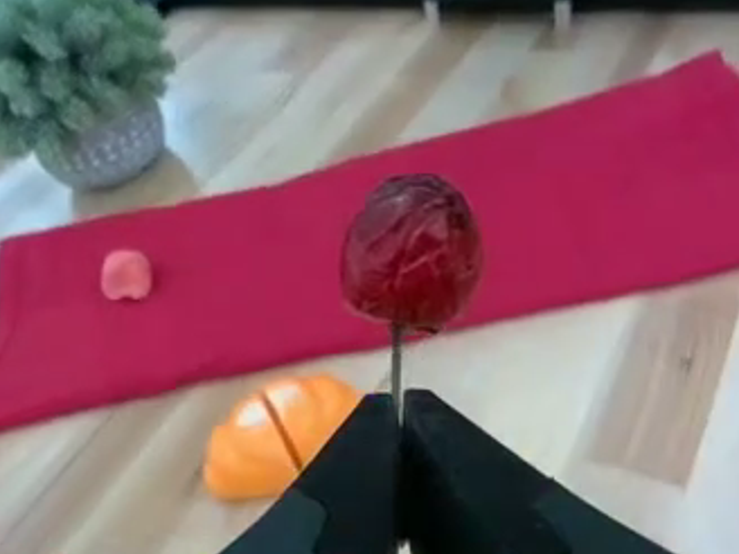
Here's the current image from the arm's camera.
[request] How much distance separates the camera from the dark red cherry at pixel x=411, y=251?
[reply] about 10.4 centimeters
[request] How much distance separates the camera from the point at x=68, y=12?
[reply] about 43.8 centimeters
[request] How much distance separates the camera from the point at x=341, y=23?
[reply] about 63.0 centimeters
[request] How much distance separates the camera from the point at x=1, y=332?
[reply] about 41.3 centimeters
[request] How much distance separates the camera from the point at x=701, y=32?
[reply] about 49.5 centimeters
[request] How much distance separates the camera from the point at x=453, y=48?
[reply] about 55.4 centimeters
